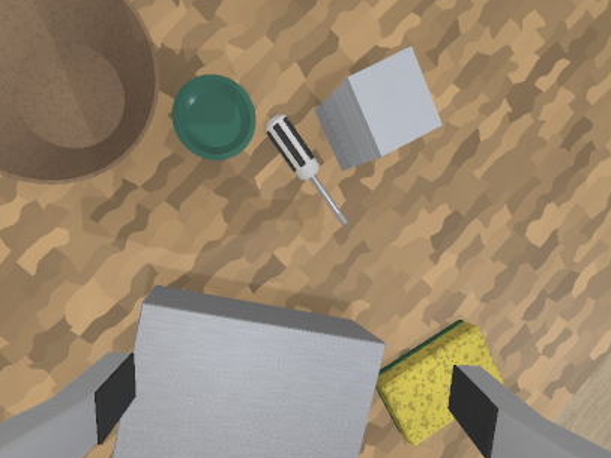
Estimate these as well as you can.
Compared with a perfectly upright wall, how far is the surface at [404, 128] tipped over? 90 degrees.
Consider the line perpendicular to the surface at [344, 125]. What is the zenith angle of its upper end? 90 degrees.
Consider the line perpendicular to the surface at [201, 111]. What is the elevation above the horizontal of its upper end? 90 degrees.
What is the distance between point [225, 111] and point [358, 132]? 9.9 centimeters.
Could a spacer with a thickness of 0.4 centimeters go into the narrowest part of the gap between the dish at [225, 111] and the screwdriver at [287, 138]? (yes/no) Yes.
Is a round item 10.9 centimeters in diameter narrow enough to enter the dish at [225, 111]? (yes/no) No.
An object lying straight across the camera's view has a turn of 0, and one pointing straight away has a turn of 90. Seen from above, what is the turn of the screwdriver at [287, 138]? 53 degrees.
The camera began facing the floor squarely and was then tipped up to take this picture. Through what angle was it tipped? 15 degrees.
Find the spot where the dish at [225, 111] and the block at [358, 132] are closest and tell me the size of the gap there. 4.8 centimeters.
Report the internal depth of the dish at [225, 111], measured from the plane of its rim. 0.7 centimeters.
